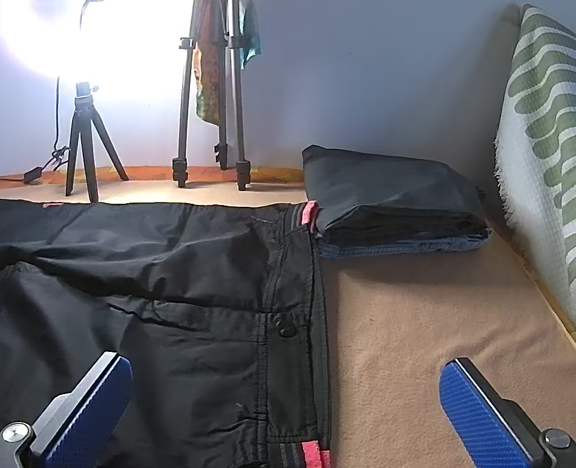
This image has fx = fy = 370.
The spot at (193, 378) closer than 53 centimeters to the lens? yes
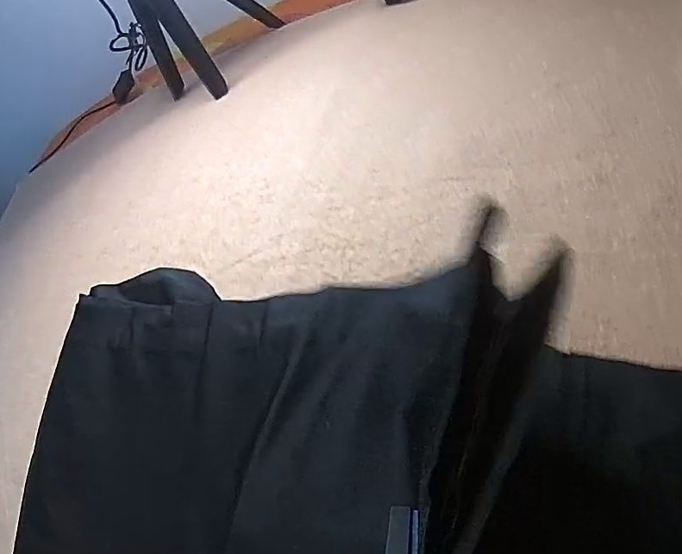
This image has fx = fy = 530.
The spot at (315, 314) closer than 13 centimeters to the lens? no
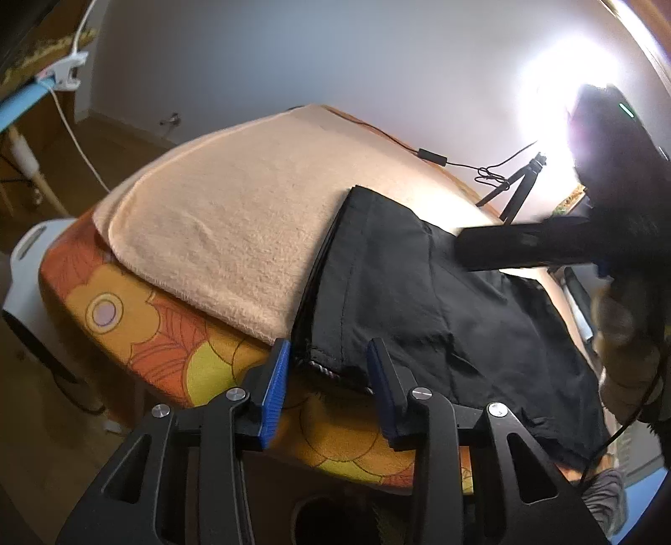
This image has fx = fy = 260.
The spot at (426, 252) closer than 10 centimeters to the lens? no
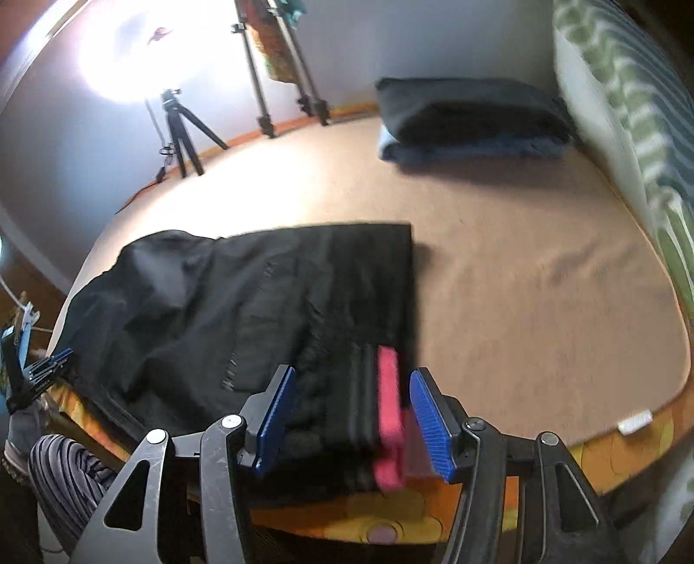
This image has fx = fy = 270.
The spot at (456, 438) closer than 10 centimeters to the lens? yes
